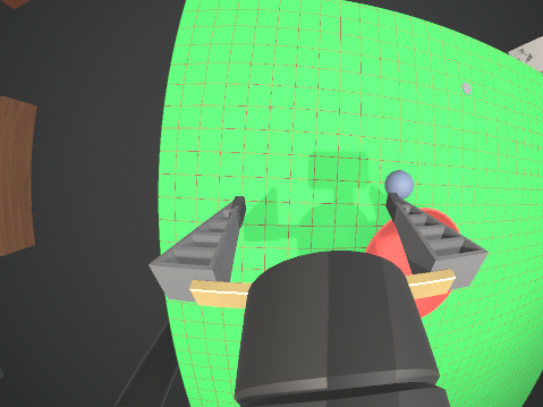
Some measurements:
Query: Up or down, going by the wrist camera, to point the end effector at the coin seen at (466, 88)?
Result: Up.
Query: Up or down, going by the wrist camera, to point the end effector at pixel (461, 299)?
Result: Down.
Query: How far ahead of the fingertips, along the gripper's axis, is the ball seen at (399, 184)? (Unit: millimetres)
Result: 120 mm.
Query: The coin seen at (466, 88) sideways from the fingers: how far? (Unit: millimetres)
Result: Right 259 mm.
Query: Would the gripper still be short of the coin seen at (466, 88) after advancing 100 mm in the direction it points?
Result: Yes.
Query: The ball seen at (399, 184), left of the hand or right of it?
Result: Right.
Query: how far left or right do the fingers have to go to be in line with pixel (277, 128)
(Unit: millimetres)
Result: Left 38 mm.
